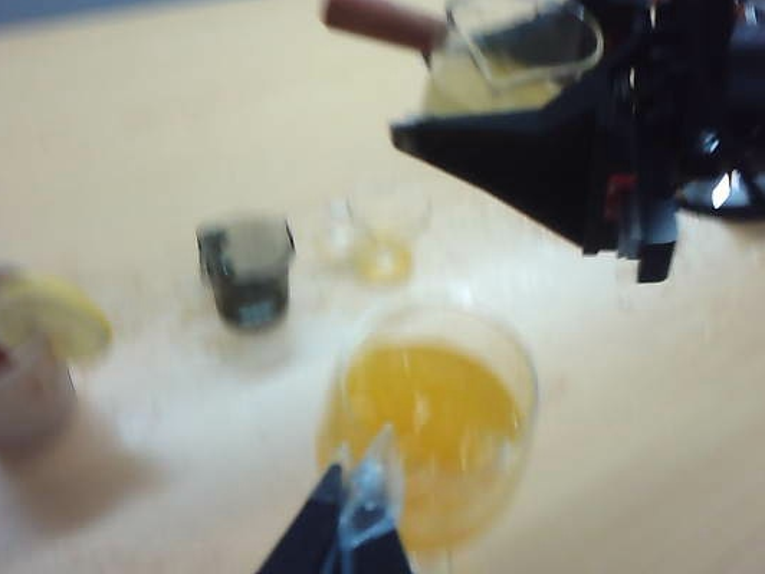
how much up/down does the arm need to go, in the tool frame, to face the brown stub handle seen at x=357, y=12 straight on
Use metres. up 0.031 meters
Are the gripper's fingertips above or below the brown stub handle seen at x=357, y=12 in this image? below
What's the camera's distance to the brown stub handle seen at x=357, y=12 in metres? 0.251 meters
